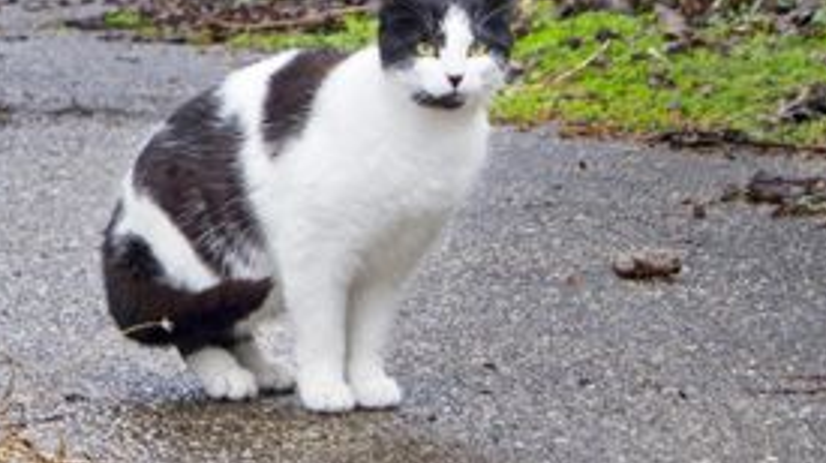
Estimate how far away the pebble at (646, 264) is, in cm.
496.9
